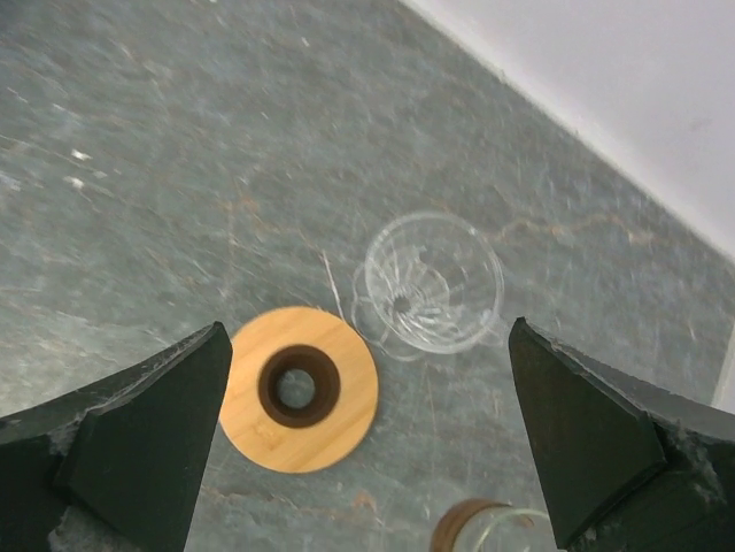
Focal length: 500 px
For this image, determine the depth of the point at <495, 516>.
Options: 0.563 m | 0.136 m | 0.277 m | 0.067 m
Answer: 0.277 m
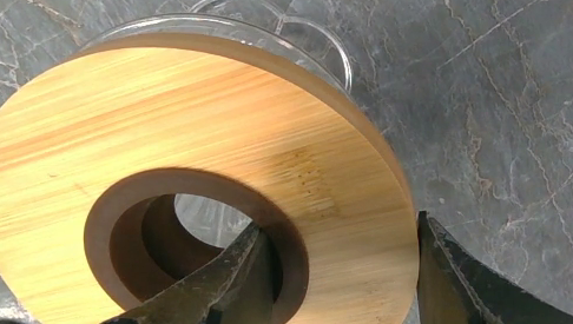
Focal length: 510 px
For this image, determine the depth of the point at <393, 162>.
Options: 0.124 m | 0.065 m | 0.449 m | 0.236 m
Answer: 0.124 m
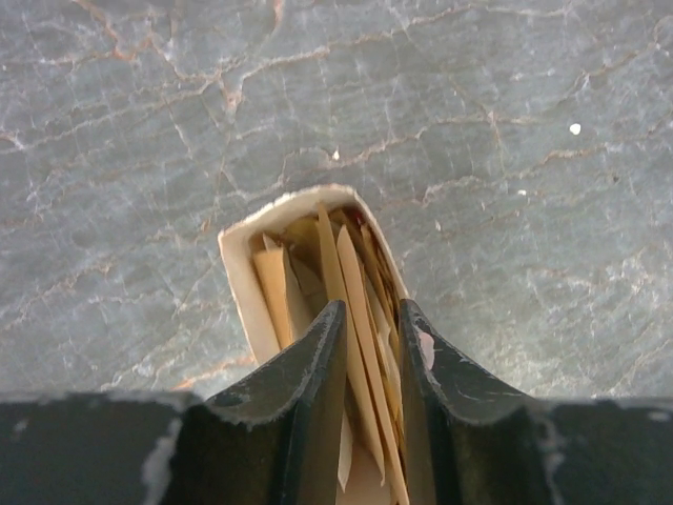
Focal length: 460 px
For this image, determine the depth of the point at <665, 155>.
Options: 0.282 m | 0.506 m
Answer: 0.282 m
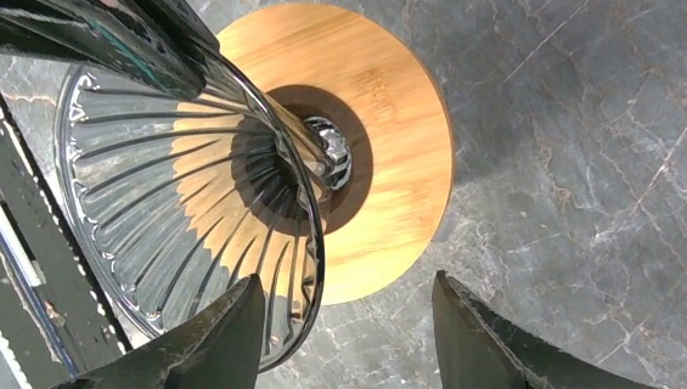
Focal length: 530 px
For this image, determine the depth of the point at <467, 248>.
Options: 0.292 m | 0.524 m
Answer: 0.292 m
